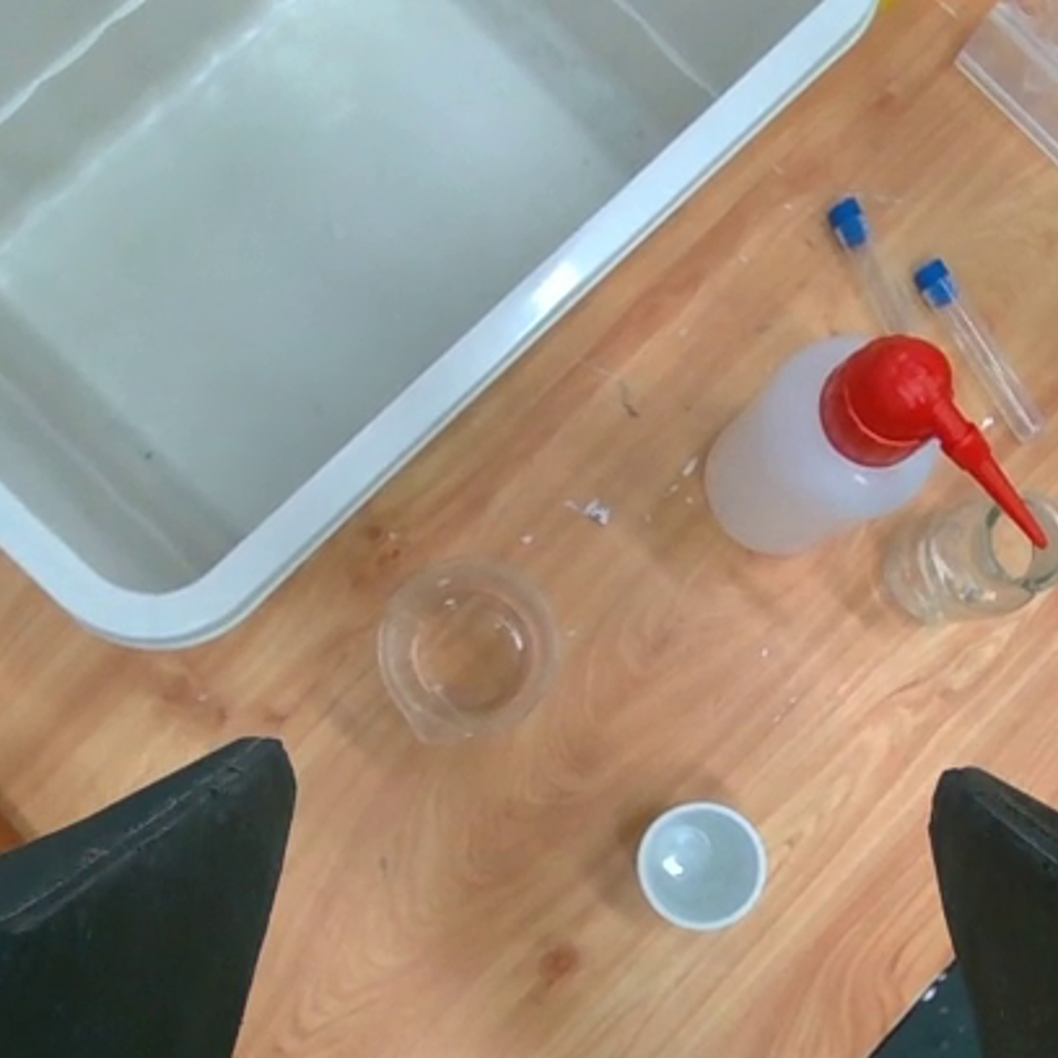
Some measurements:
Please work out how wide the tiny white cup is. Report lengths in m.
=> 0.045 m
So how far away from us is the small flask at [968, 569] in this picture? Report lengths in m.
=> 0.398 m
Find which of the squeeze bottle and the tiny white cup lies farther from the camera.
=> the tiny white cup
